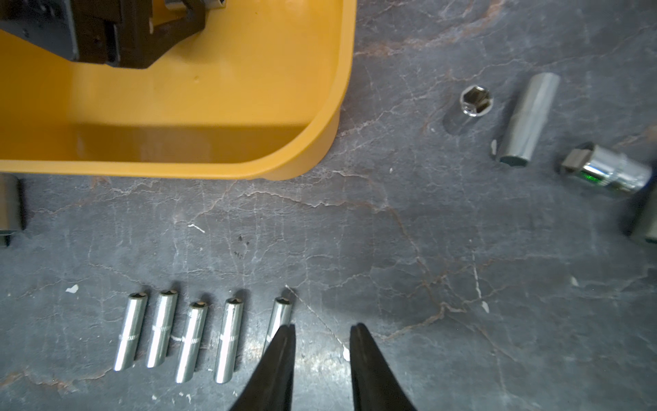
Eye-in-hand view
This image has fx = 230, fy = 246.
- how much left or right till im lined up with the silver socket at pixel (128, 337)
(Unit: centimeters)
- 14cm to the left
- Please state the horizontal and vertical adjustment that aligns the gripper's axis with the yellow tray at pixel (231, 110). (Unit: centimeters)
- 7cm to the left / 7cm up
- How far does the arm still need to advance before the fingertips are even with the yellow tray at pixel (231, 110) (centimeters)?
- 12cm
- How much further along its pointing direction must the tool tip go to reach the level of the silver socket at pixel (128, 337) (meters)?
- 0.04m
